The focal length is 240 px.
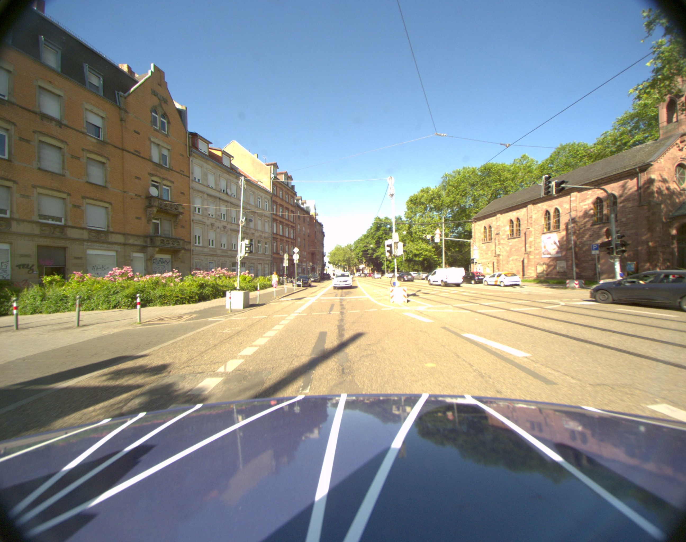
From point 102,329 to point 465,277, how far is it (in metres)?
24.4

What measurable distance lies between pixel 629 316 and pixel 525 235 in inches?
951

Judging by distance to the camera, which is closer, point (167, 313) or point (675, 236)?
point (167, 313)

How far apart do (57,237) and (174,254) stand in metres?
7.94

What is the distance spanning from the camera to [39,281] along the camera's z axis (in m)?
15.1

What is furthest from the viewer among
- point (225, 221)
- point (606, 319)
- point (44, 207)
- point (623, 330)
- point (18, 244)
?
point (225, 221)

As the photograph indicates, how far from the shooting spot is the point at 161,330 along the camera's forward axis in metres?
7.24

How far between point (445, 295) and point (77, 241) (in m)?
26.4

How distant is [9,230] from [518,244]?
44465 mm

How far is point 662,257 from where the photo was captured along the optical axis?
19296 mm

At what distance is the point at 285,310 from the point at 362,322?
400 centimetres

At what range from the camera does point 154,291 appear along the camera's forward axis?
11644 millimetres

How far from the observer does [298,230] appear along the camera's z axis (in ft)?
164

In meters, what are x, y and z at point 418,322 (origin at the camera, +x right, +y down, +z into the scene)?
(2.57, 1.68, 8.36)

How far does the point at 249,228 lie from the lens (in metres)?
34.3

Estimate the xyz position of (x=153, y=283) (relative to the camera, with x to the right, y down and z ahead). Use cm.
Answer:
(-928, 50, 1174)

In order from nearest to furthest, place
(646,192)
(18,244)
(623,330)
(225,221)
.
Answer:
1. (623,330)
2. (18,244)
3. (646,192)
4. (225,221)

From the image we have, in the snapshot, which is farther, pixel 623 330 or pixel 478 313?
pixel 478 313

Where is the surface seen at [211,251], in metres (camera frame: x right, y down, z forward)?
(-15.39, -2.54, 27.79)

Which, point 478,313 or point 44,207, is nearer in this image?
point 478,313

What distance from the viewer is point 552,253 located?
26255mm

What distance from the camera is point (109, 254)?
61.6 feet

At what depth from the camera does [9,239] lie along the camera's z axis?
45.9 ft
